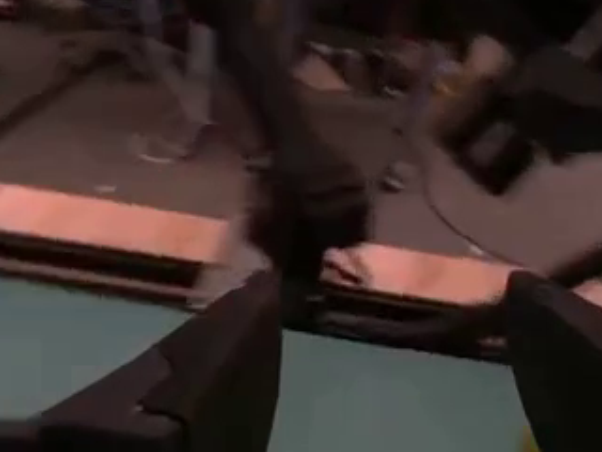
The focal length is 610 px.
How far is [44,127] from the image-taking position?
111.31 inches

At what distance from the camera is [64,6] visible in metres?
4.230

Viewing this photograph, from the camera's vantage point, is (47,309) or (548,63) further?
(47,309)

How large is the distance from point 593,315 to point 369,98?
3.355 m

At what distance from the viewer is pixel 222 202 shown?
8.021ft

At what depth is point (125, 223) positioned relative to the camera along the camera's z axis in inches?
26.34

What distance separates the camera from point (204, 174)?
262.5 centimetres

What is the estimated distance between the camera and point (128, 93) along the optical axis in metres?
3.304

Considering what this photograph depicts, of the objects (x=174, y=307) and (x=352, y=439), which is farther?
(x=174, y=307)

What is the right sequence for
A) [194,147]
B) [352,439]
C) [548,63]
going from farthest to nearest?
[194,147], [352,439], [548,63]

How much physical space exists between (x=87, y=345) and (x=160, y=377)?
46.4 centimetres

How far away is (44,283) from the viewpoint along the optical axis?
55.1 centimetres

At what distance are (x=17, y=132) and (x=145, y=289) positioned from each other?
250.7cm

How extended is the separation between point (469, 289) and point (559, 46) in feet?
1.427

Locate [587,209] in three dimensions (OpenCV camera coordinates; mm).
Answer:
(1418, -79, 2901)

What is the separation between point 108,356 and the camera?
0.492 m

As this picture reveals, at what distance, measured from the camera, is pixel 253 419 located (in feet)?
0.274

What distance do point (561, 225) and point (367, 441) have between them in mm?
2570

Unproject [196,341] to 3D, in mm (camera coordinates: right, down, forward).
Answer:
(-13, 14, 78)

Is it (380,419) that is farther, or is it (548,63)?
(380,419)

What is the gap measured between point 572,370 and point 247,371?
0.142 feet

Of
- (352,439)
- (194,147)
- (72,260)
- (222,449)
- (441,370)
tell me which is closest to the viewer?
(222,449)

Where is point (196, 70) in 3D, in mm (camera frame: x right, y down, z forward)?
(-499, -753, 2958)
